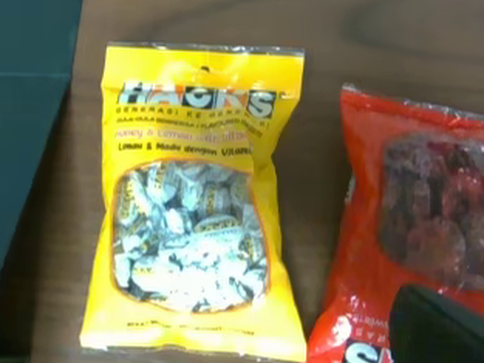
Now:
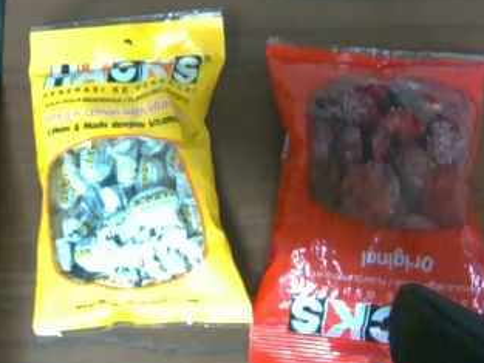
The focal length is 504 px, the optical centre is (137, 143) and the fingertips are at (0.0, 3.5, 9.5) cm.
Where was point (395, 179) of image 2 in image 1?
[461, 239]
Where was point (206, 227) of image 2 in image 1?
[271, 261]
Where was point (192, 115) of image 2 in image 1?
[263, 149]
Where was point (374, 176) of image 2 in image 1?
[442, 233]
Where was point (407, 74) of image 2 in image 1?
[479, 137]
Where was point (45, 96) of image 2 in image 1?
[118, 111]
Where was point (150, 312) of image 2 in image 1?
[202, 339]
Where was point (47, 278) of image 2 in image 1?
[101, 291]
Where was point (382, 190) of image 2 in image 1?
[448, 247]
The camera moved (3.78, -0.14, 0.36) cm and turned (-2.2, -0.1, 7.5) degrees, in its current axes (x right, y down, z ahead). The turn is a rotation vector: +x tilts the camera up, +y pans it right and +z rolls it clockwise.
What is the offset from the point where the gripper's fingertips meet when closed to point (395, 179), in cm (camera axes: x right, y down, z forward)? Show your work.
Match in image 1: (461, 239)
Lens distortion: small
Without the rotation = (461, 239) rotated by (2.2, 0.1, -7.5) degrees = (469, 176)
Parallax in x = 469 - 395 = 74 px
Pixels from centre = 469 - 137 = 332 px
Depth = (focal length * move right - pixels from centre * move ahead) / parallax = (504 * 3.78 - 332 * 0.36) / 74 = (1905.12 - 119.52) / 74 = 1785.6 / 74 = 24.1 cm
Right of the camera = (x - centre x) * depth / focal length = (395 - 137) * 24.1 / 504 = 12.3 cm
Down from the camera = (y - centre y) * depth / focal length = (179 - 143) * 24.1 / 504 = 1.7 cm
Offset = (right, down, depth) - fingertips = (12.3, 1.7, 24.1) - (0.0, 3.5, 9.5) = (12.3, -1.8, 14.6) cm
Is that point where the fingertips would close? no
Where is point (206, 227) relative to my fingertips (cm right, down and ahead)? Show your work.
Match in image 1: (271, 261)
Lens distortion: small
Without the rotation = (271, 261) rotated by (2.2, 0.1, -7.5) degrees = (284, 223)
Parallax in x = 284 - 206 = 78 px
Pixels from centre = 284 - 137 = 147 px
Depth = (focal length * move right - pixels from centre * move ahead) / parallax = (504 * 3.78 - 147 * 0.36) / 78 = (1905.12 - 52.92) / 78 = 1852.2 / 78 = 23.7 cm
Right of the camera = (x - centre x) * depth / focal length = (206 - 137) * 23.7 / 504 = 3.2 cm
Down from the camera = (y - centre y) * depth / focal length = (227 - 143) * 23.7 / 504 = 3.9 cm
Offset = (right, down, depth) - fingertips = (3.2, 3.9, 23.7) - (0.0, 3.5, 9.5) = (3.2, 0.4, 14.2) cm
Is that point where the fingertips would close? no
